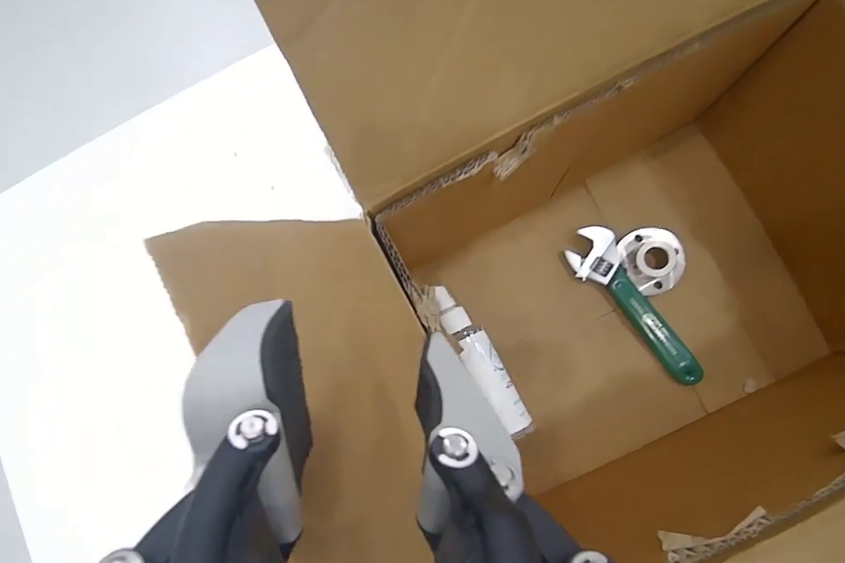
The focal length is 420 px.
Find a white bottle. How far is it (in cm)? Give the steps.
Location: (481, 361)
Edges: (438, 286), (524, 433)
Size in the image = sqrt((524 - 438)^2 + (433 - 286)^2) = 170 px
Physical size ≈ 13.6 cm
Distance from the camera = focal length * physical size / size in the image = 420 * 13.6 / 170 = 33.6 cm
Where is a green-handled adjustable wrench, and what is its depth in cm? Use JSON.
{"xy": [598, 264], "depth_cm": 34.4}
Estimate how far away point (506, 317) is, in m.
0.36
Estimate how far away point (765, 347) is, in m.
0.33
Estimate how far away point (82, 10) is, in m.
1.18
